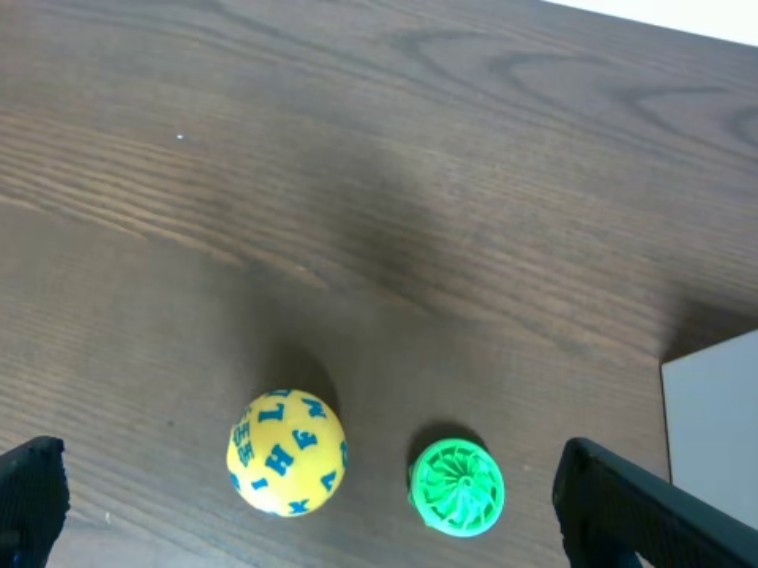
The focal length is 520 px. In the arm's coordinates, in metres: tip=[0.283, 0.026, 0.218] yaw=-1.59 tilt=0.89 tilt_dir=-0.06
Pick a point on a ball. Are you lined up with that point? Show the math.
Ball: at (288, 452)
Spot straight below the gripper: (282, 499)
Offset right in the picture ≈ 0.003 m
Offset up in the picture ≈ 0.021 m
Picture right, in the arm's axes = (cos(yaw), sin(yaw)) = (cos(-1.59), sin(-1.59)) = (-0.019, -1.000)
Picture up, in the arm's axes = (-sin(yaw), cos(yaw)) = (1.000, -0.019)
Move = offset right × picture right + offset up × picture up = 0.003 × (-0.019, -1.000) + 0.021 × (1.000, -0.019) = (0.021, -0.003) m
Target = tip + move = (0.283, 0.026) + (0.021, -0.003) = (0.304, 0.023) m
Distance to move = √(0.021² + (-0.003)²) = 0.021 m
Lined up (within 0.02 m)? 0.021 ≥ 0.02, so no
